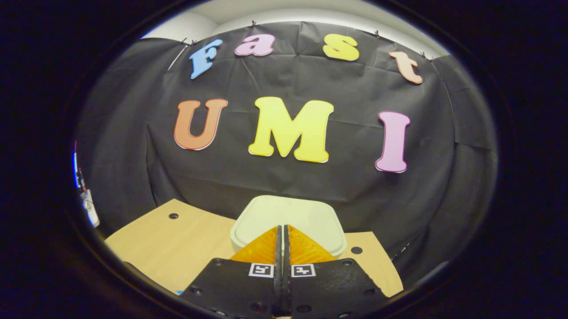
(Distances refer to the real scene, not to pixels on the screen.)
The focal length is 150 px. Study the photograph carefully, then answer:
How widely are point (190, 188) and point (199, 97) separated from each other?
21.82 inches

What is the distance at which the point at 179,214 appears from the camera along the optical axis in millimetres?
535

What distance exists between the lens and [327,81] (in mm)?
509

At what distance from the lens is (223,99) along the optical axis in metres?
0.565

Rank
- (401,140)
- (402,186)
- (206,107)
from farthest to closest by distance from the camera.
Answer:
(206,107) > (402,186) > (401,140)

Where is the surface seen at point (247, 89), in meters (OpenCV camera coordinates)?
(-0.175, -0.396, 0.558)

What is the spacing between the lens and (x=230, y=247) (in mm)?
429

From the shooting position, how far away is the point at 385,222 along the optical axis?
1.767ft

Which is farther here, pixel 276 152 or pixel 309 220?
pixel 276 152

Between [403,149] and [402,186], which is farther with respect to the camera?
[402,186]

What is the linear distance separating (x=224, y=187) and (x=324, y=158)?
0.475 m

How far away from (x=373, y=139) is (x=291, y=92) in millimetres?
419

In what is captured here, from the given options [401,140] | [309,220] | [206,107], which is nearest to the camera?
[309,220]

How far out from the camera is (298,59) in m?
0.503

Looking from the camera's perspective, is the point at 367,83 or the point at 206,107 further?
the point at 206,107

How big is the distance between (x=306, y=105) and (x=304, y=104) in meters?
0.013

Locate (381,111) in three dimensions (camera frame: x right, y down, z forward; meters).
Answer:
(0.419, -0.262, 0.467)

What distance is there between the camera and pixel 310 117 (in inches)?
21.63

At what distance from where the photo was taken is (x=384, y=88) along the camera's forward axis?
440 mm

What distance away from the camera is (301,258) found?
0.264 ft

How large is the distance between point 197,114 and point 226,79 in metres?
0.251

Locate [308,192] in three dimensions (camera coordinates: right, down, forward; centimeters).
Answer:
(9.9, 13.8, 58.6)
